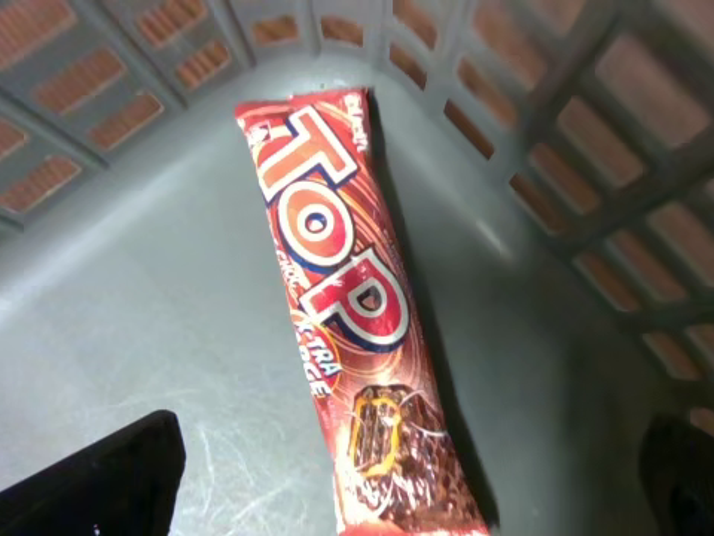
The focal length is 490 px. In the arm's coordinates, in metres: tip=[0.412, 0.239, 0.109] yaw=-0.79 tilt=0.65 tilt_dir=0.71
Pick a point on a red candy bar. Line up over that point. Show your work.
Red candy bar: at (402, 493)
Where the gripper would land: (394, 406)
Offset right in the image: about 0.003 m
Offset up in the image: about -0.028 m
Image right, in the arm's axes = (cos(yaw), sin(yaw)) = (cos(-0.79), sin(-0.79)) = (0.704, -0.710)
Image up, in the arm's axes = (-sin(yaw), cos(yaw)) = (0.710, 0.704)
Move = offset right * image right + offset up * image up = 0.003 * (0.704, -0.710) + (-0.028) * (0.710, 0.704) = (-0.018, -0.022) m
Goal = tip + move = (0.412, 0.239) + (-0.018, -0.022) = (0.394, 0.217) m
Distance to move = sqrt((-0.018)^2 + (-0.022)^2) = 0.028 m
Lined up already (within 0.02 m)? 0.028 >= 0.02, so no
